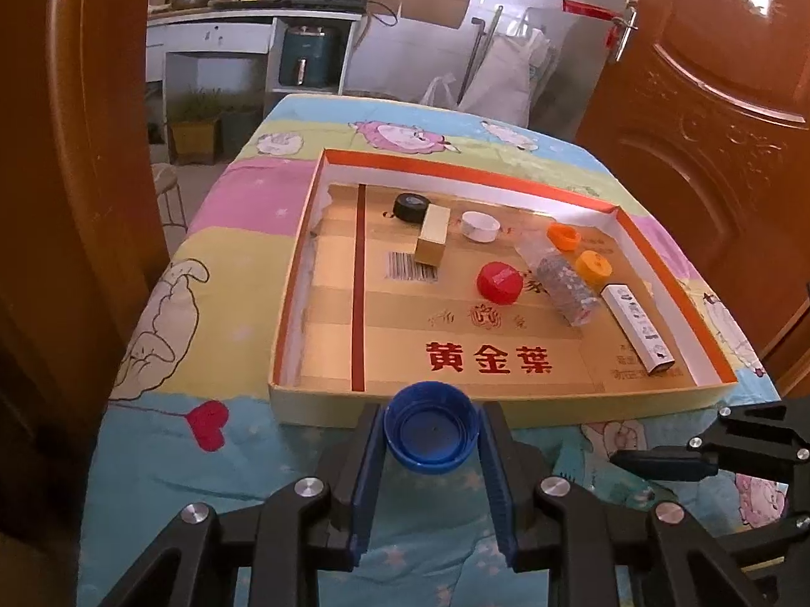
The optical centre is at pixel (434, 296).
Operator: Roughly where is the black tape roll relative to the camera, in centimeters? Use x right, y up, z forward for the axes and give x, y, z.
Robot: (-1.7, 8.2, 28.6)
